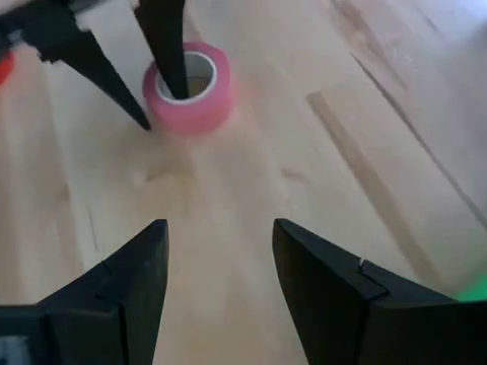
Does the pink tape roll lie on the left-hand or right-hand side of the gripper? left
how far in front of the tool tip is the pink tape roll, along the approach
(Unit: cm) approximately 11.6 cm
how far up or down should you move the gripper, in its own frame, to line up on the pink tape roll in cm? up by 2.0 cm
